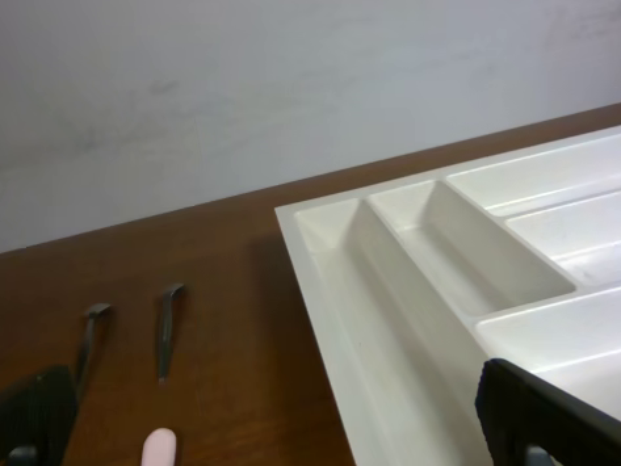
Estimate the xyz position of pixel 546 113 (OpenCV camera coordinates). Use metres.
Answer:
(0.366, -0.186, 0.685)

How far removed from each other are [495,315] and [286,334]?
6.31 inches

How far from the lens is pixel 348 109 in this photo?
609 millimetres

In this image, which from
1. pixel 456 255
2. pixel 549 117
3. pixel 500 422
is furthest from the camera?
pixel 549 117

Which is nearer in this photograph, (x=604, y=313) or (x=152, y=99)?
(x=604, y=313)

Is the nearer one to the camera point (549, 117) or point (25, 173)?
point (25, 173)

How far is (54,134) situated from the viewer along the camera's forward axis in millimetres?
527

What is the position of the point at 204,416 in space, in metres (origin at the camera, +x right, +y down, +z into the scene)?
(-0.075, 0.130, 0.295)

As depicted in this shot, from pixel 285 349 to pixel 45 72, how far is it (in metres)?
0.447

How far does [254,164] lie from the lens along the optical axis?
611mm

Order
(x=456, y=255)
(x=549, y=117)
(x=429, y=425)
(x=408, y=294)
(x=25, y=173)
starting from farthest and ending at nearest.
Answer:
1. (x=549, y=117)
2. (x=25, y=173)
3. (x=456, y=255)
4. (x=408, y=294)
5. (x=429, y=425)

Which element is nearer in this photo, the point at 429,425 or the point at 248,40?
the point at 429,425

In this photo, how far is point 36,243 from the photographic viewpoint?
1.906 feet

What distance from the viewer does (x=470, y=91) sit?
0.639 m

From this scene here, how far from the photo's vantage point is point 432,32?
591 millimetres

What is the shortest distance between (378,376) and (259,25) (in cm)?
44.3

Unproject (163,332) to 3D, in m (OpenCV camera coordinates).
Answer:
(-0.132, 0.089, 0.372)

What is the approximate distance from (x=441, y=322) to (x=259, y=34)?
42.4 cm

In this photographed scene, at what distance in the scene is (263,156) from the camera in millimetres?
609

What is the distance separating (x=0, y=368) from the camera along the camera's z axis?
1.196ft

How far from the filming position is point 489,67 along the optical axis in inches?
24.87

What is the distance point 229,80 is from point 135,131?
0.141m

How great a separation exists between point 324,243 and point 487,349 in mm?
229
